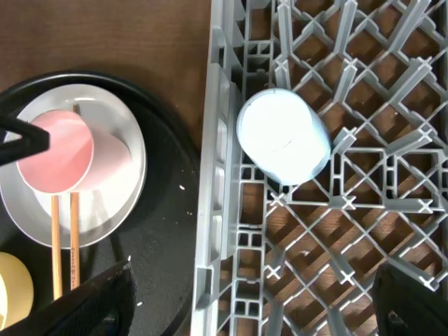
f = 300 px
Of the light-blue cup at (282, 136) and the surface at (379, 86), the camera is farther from the surface at (379, 86).
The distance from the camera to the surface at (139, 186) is 336 millimetres.
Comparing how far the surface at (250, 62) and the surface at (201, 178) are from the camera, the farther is the surface at (250, 62).
